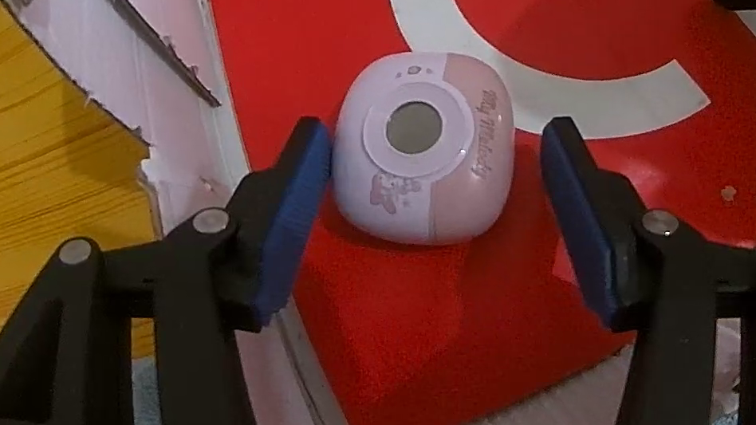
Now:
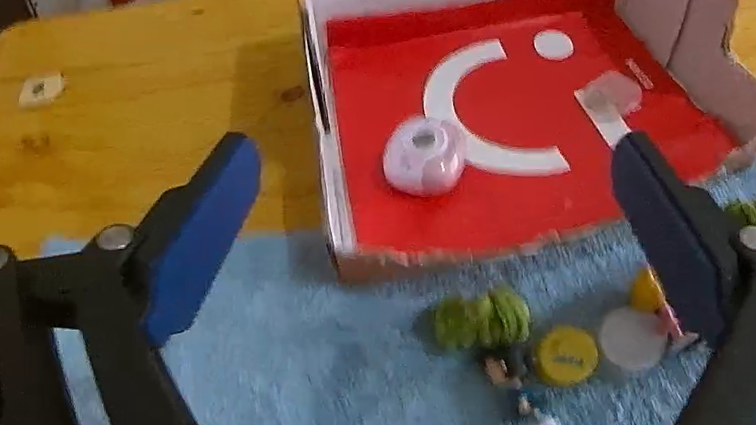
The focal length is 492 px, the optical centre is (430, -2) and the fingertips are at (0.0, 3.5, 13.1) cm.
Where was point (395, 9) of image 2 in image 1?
out of view
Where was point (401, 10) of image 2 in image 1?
out of view
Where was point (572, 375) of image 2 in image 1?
out of view
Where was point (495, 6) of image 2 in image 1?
out of view
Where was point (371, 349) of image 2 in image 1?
out of view
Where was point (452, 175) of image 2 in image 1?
[494, 187]
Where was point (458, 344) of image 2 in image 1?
out of view
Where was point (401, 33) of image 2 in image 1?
out of view
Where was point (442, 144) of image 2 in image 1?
[459, 131]
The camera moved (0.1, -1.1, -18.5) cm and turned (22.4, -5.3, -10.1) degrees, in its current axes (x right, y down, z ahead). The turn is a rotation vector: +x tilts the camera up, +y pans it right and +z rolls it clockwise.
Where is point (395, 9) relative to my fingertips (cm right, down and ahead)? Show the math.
Match in image 1: out of view, so can't triangulate
Depth ~ 38.5 cm
Right of the camera = (x - centre x) * depth / focal length = (395 - 430) * 38.5 / 492 = -2.7 cm
Down from the camera = (y - centre y) * depth / focal length = (9 - (-2)) * 38.5 / 492 = 0.9 cm
Offset = (right, down, depth) - fingertips = (-2.7, 0.9, 38.5) - (0.0, 3.5, 13.1) = (-2.7, -2.6, 25.4) cm
Would closing now pinch that exact spot? no
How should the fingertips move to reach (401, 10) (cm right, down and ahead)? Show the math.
Match in image 1: out of view, so can't triangulate
Depth ~ 38.6 cm
Right of the camera = (x - centre x) * depth / focal length = (401 - 430) * 38.6 / 492 = -2.3 cm
Down from the camera = (y - centre y) * depth / focal length = (10 - (-2)) * 38.6 / 492 = 0.9 cm
Offset = (right, down, depth) - fingertips = (-2.3, 0.9, 38.6) - (0.0, 3.5, 13.1) = (-2.3, -2.6, 25.5) cm
Would closing now pinch that exact spot? no
